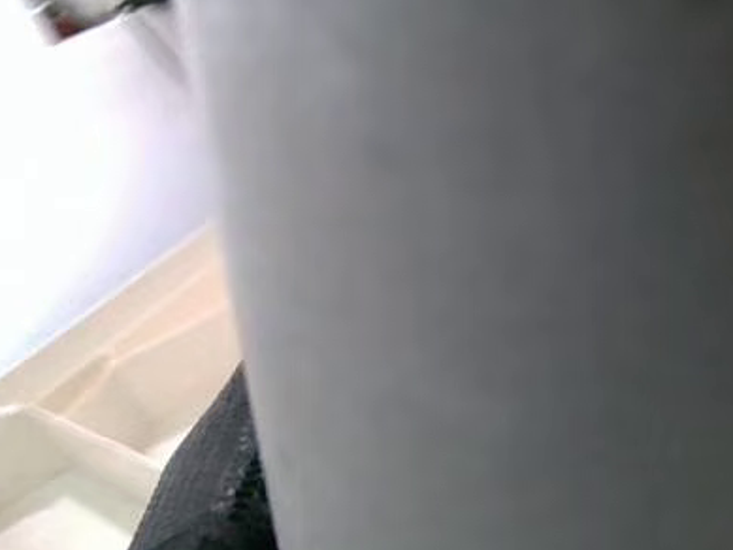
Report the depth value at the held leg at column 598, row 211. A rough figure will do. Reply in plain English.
It's about 4 cm away.
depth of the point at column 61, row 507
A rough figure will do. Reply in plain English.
Depth: 32 cm.
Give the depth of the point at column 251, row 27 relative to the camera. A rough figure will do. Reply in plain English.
I'd estimate 5 cm.
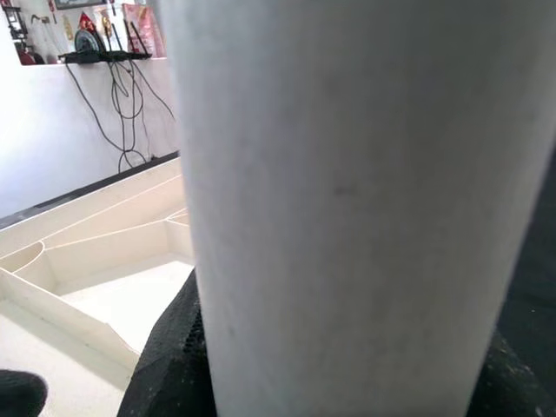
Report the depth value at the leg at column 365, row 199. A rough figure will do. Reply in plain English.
It's about 4 cm away.
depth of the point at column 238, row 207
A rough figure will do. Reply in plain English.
Depth: 4 cm.
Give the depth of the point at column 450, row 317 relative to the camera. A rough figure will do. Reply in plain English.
I'd estimate 5 cm.
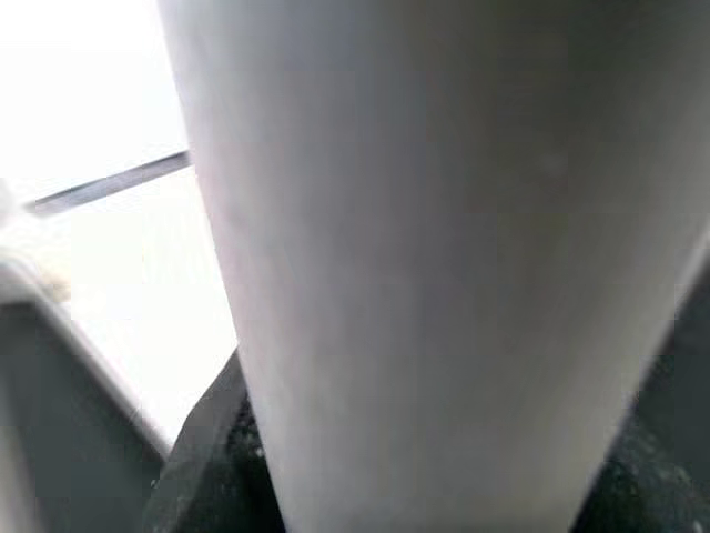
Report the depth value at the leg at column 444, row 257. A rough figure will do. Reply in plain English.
It's about 4 cm away.
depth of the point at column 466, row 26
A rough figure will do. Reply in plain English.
Depth: 3 cm.
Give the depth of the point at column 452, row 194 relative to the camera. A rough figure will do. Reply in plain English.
I'd estimate 4 cm.
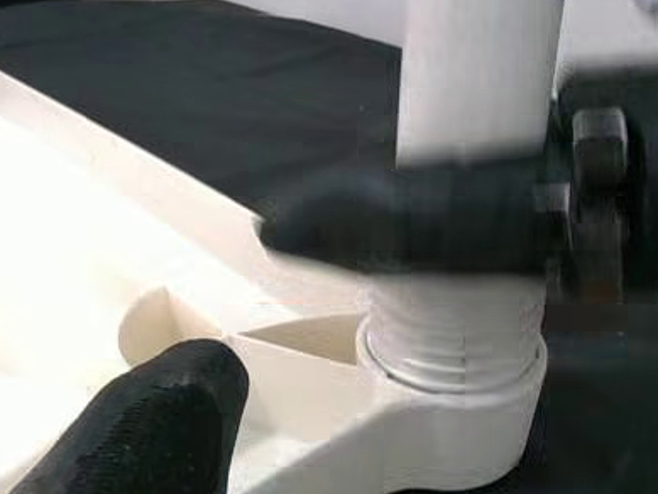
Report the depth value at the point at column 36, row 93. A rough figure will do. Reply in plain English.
It's about 47 cm away.
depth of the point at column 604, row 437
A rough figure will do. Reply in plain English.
Depth: 25 cm.
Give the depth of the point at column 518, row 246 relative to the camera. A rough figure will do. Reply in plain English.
I'd estimate 16 cm.
